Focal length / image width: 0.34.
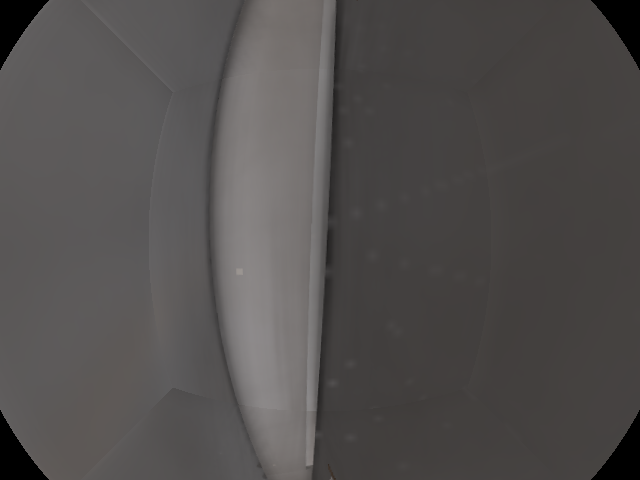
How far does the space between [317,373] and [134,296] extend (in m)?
0.342

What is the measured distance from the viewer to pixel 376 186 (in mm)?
170

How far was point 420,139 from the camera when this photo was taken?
0.382 feet

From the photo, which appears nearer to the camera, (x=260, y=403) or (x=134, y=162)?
(x=134, y=162)

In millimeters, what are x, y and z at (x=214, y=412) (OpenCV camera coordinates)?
(-101, 166, 146)

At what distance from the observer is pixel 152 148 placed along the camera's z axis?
3.10 inches

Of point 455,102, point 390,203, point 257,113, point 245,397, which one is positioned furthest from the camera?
point 245,397

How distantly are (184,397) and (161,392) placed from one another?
3.6 centimetres

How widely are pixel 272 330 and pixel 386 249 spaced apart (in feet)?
0.701

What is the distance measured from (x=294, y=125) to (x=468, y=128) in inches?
8.49

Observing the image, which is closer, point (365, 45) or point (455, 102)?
point (455, 102)

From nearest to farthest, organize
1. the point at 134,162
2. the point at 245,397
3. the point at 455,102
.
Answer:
1. the point at 134,162
2. the point at 455,102
3. the point at 245,397

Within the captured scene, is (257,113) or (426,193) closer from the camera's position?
(426,193)

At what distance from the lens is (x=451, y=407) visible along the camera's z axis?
8.3cm

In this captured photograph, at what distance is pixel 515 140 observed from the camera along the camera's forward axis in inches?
2.28

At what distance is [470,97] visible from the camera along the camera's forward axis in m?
0.075

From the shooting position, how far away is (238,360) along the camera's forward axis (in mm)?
281

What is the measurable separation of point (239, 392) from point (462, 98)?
44.9cm

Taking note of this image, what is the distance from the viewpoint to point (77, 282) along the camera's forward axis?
0.032 metres

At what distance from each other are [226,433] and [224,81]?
0.423 m

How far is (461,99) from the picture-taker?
0.264ft

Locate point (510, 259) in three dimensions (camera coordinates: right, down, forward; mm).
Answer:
(79, 8, 66)

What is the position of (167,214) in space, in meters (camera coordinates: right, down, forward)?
(-0.092, -0.015, 0.109)
